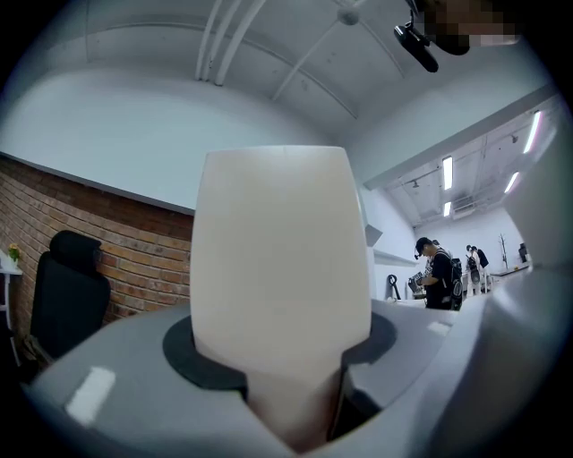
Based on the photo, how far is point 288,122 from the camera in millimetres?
1275

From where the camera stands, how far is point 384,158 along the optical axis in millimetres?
1185

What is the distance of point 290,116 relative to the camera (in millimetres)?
1351

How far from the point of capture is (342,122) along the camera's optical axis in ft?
5.20

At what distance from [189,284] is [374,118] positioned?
248.0 cm

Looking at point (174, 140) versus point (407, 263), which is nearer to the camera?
point (174, 140)

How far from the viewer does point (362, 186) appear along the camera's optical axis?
1316 mm

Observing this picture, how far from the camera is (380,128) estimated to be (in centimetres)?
121.2

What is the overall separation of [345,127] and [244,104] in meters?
1.47

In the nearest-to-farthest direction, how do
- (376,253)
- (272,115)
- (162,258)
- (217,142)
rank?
(162,258) → (217,142) → (272,115) → (376,253)

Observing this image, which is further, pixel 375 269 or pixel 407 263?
pixel 407 263

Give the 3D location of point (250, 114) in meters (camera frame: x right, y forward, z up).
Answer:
(-0.310, 0.985, 1.022)

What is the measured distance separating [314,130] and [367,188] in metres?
1.04

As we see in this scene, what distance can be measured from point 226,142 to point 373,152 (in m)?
1.56

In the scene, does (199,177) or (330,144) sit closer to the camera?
(199,177)

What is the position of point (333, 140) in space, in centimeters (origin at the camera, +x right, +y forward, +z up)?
(75.6, 181.9, 134.5)

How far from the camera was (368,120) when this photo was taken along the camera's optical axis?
135.0 cm

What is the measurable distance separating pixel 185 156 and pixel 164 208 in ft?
1.02

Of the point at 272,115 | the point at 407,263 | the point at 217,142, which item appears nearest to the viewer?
the point at 217,142

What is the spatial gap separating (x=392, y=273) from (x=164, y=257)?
3272 mm

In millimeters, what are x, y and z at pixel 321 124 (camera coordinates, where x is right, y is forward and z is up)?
(538, 1646, 1492)

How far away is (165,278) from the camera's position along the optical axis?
20.49 inches

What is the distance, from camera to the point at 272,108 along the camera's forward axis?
120.7cm
